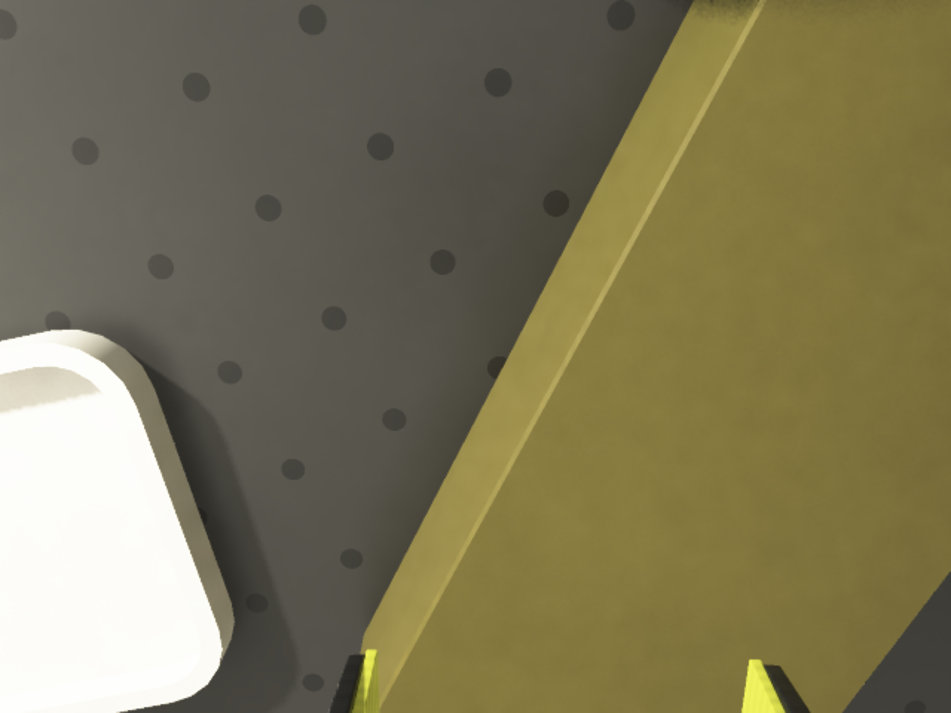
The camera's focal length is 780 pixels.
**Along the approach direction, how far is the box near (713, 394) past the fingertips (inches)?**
about 2.2 in

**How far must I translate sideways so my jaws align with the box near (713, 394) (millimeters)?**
33 mm right

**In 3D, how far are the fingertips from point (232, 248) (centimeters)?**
about 13.4 cm

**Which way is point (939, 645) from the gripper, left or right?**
right

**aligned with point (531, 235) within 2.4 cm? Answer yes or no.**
no

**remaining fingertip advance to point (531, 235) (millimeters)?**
about 108 mm

